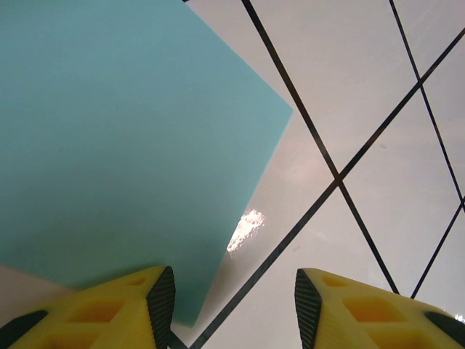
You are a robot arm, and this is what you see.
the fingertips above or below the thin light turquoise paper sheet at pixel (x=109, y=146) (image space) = below
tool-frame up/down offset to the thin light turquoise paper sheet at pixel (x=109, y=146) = 4.2 cm up
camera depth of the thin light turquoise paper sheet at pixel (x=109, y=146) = 8.7 cm
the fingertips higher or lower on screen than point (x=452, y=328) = higher
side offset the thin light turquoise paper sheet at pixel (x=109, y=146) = 3.8 cm left
